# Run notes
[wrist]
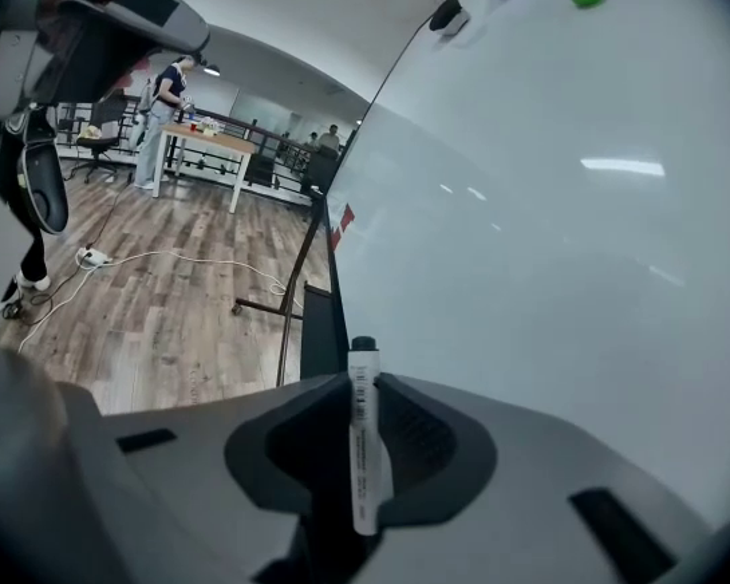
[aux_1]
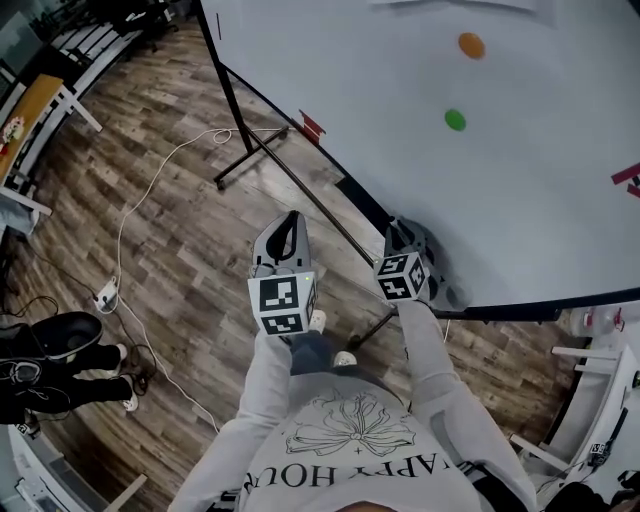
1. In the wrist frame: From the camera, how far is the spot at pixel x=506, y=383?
0.075 m
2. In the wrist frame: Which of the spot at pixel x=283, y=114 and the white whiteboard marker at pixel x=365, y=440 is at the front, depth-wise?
The white whiteboard marker at pixel x=365, y=440
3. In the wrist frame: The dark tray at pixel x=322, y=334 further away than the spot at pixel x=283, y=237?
Nope
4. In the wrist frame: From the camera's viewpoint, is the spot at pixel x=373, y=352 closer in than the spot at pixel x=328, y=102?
Yep
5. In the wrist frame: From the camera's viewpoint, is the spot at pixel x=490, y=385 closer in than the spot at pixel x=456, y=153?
Yep
